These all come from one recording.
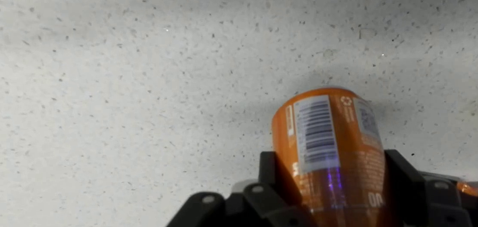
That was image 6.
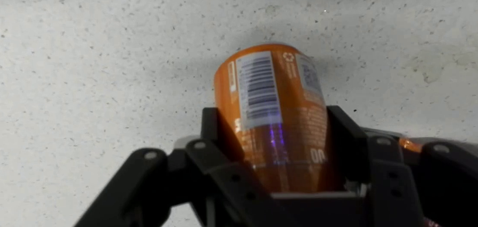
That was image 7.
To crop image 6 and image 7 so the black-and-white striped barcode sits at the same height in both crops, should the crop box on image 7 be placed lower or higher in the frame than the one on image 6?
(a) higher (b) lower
(a)
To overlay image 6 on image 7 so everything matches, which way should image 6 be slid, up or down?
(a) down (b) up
(b)
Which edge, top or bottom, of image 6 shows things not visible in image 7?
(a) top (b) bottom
(a)
